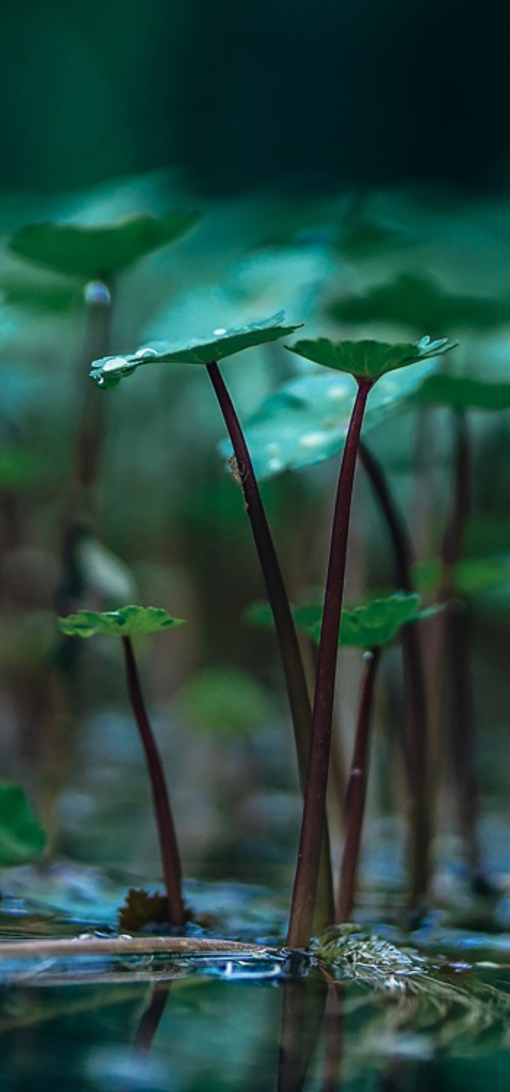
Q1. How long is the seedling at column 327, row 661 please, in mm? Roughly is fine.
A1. 91 mm

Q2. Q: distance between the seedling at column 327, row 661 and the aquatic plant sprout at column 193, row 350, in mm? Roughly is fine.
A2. 51 mm

